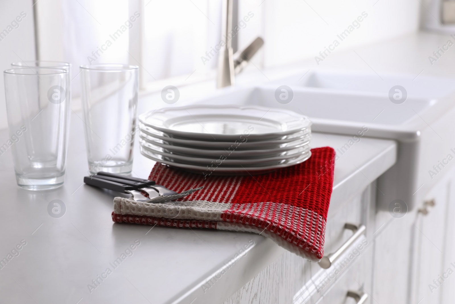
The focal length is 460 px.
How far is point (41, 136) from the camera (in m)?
0.593
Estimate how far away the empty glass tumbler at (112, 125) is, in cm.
64.7
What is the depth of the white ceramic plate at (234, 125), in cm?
78.2
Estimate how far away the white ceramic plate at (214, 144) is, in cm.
64.1
